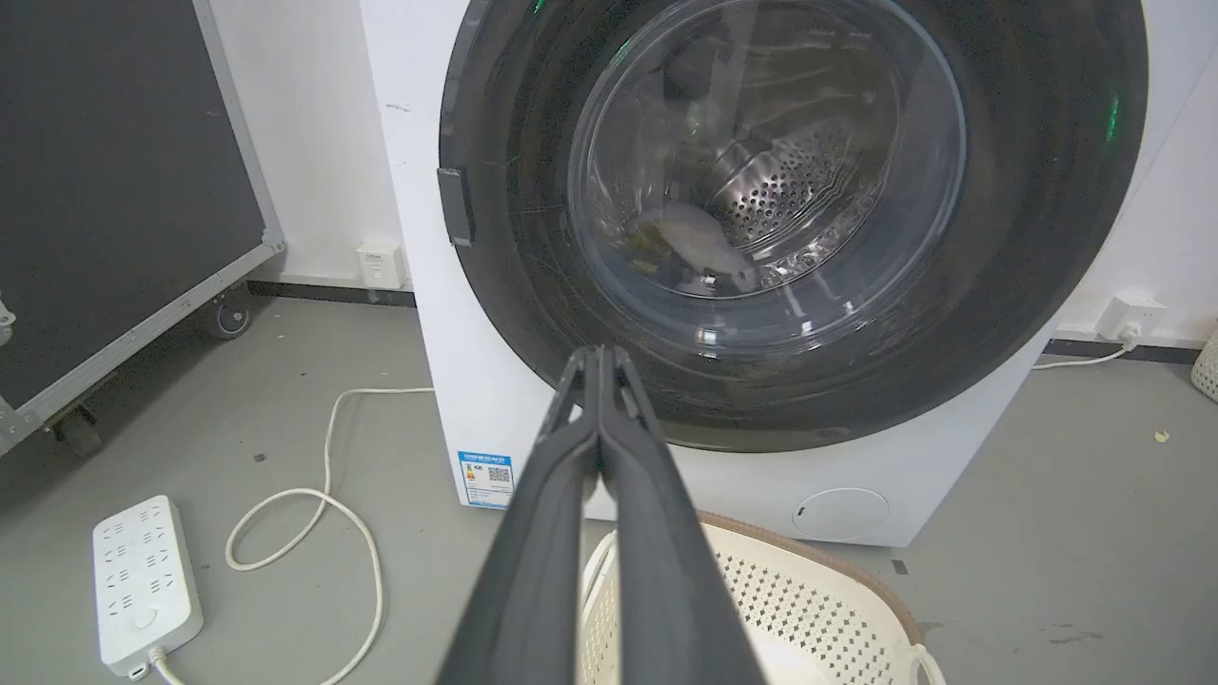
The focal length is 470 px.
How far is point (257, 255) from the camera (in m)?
1.03
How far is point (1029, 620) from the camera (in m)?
0.56
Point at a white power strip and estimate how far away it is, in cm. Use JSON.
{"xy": [149, 615], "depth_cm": 51.7}
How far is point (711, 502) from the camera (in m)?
0.59
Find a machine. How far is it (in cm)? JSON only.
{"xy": [780, 191], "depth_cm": 40.9}
